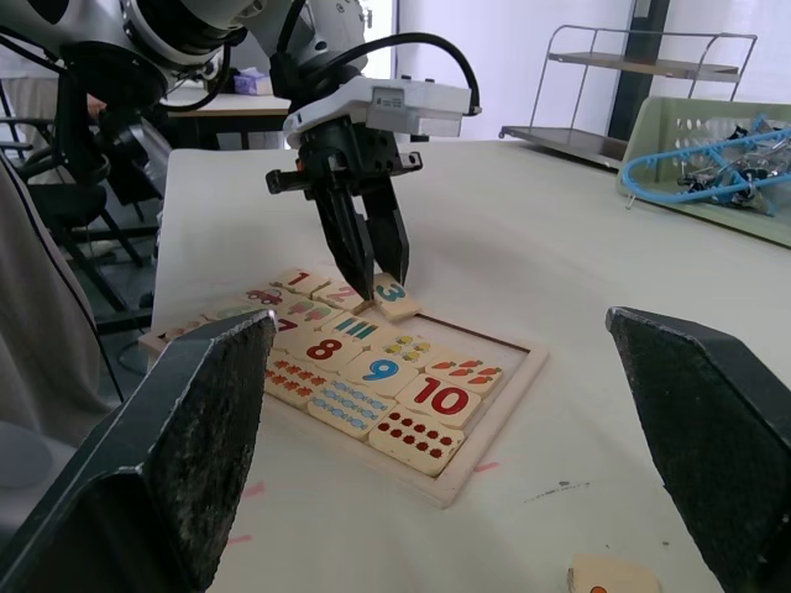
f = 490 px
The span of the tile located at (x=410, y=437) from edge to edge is 3.5 cm.
